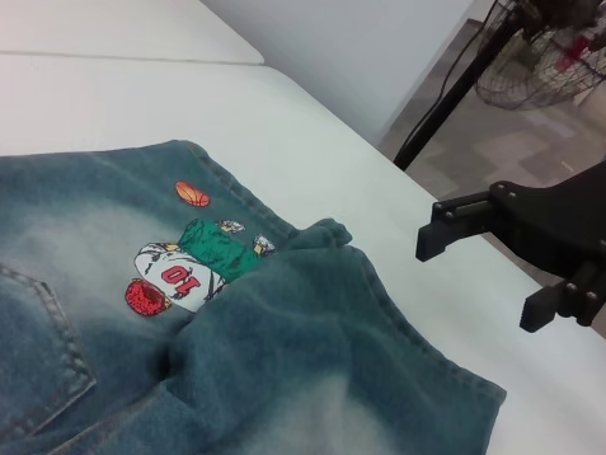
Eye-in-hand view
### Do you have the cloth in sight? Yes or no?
yes

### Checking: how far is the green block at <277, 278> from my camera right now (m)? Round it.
There isn't a green block in this view.

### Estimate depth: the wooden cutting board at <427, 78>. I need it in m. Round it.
I don't see the wooden cutting board anywhere in the frame.

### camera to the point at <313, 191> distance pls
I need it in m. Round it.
The point at <313, 191> sits about 0.69 m away.

